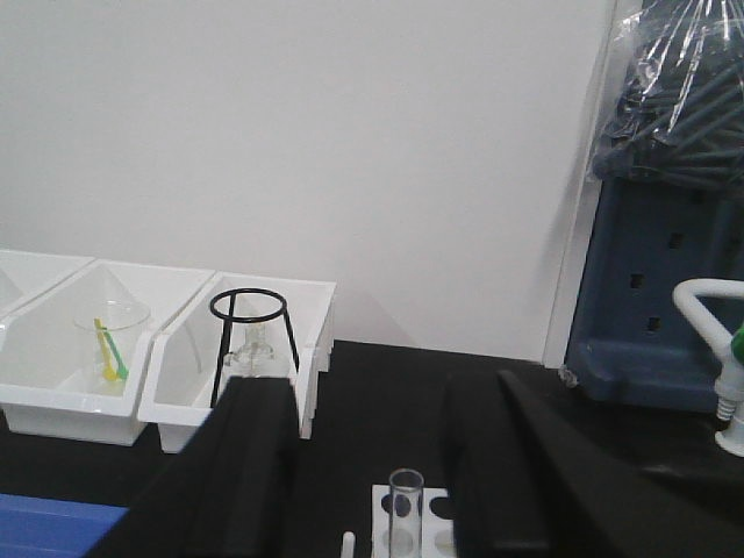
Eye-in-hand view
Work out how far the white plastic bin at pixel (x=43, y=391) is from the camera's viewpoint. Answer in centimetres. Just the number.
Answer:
54.9
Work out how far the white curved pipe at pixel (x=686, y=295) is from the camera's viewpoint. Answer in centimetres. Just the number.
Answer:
55.7
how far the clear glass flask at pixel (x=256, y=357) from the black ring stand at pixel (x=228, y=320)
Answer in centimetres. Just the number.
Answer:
6.8
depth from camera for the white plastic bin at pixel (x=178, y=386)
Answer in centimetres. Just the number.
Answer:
59.1
